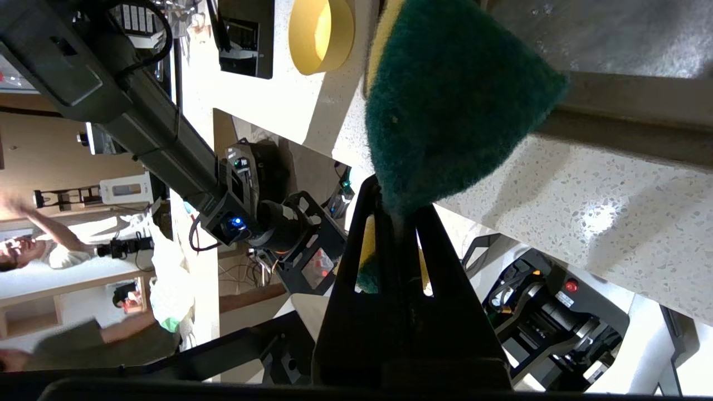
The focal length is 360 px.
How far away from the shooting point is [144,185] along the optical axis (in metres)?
2.06

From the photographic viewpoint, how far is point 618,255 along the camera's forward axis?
27.9 cm

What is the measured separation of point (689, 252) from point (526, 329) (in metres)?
0.83

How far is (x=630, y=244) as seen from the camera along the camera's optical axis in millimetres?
272

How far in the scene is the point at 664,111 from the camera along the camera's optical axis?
0.40 meters

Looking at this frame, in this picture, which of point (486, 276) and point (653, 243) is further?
point (486, 276)

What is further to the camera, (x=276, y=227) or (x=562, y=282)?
(x=562, y=282)

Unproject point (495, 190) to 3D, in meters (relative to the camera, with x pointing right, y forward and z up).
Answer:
(0.135, 0.356, 0.011)

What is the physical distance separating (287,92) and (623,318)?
0.90 metres

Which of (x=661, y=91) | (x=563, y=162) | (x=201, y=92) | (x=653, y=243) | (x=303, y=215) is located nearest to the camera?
(x=653, y=243)

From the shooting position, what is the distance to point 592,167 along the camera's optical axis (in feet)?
0.94

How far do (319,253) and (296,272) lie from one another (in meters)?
0.06

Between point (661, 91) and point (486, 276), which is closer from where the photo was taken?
point (661, 91)

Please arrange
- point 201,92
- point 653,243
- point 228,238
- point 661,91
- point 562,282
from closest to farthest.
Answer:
point 653,243, point 661,91, point 228,238, point 562,282, point 201,92

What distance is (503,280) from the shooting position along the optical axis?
1.06 m

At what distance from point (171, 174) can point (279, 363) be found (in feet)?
0.97

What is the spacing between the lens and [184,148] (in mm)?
452

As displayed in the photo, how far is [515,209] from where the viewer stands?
1.123 feet

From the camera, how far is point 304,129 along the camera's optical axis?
0.64 metres

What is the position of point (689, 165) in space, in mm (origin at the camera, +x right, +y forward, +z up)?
(224, 242, 25)

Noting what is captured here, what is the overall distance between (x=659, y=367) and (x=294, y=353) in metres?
0.93

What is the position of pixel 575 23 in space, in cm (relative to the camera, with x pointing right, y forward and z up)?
(27.8, 45.9, 22.9)

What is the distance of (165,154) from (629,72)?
56.4 centimetres
